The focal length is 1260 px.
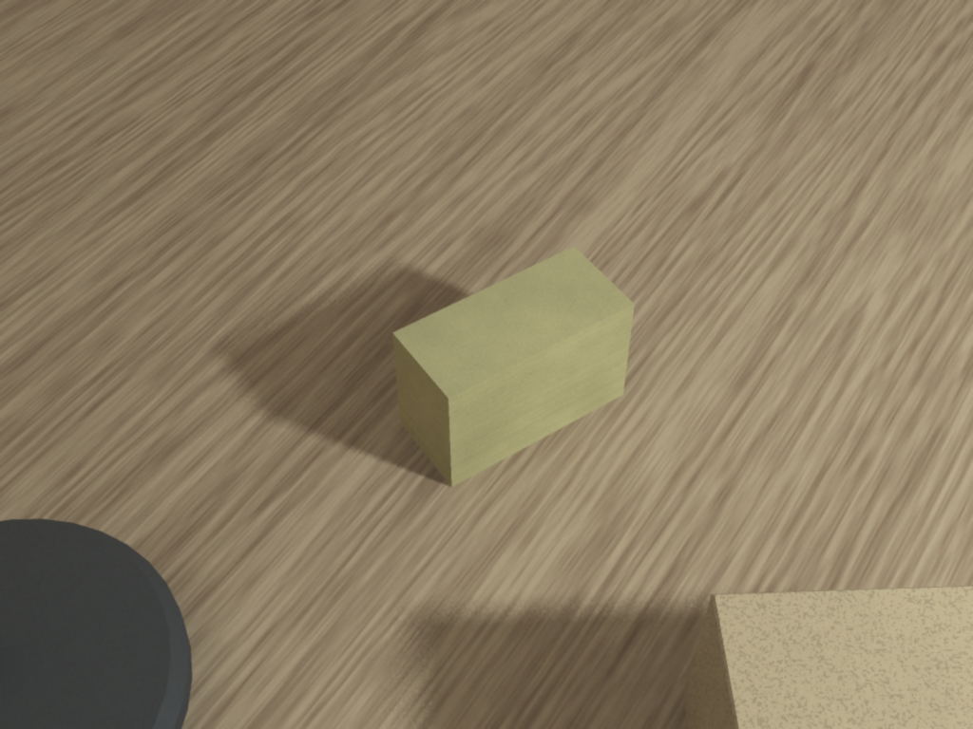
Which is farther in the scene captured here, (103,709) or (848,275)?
(848,275)

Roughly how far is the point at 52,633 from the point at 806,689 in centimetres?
25.4

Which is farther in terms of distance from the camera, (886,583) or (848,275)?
(848,275)

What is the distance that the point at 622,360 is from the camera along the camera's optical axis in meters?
0.513

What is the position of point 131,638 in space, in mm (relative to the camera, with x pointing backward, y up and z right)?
(-436, -95, -123)

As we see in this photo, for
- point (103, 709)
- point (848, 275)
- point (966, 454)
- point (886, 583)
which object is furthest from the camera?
point (848, 275)

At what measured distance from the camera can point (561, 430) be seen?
1.703 feet

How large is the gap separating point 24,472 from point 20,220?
0.155 meters

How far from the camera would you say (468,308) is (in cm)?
48.9

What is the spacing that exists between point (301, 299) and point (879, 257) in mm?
268

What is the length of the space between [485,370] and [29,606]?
18.2 cm

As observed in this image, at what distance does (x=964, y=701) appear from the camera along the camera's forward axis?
1.181 feet

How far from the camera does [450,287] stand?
0.574 meters

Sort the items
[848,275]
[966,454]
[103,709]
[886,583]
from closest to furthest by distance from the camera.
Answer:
[103,709] → [886,583] → [966,454] → [848,275]

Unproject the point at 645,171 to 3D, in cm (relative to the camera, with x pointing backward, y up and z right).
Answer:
(-62.8, 9.6, 7.9)

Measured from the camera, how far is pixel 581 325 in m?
0.483

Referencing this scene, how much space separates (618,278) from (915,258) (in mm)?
140

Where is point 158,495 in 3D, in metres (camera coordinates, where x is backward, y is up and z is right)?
(-0.497, -0.052, -0.130)

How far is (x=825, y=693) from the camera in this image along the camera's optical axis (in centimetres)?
36.2

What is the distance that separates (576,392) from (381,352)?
0.092m

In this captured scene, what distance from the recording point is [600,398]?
52.2cm

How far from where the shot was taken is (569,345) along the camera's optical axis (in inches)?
18.99

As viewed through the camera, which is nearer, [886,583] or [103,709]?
[103,709]
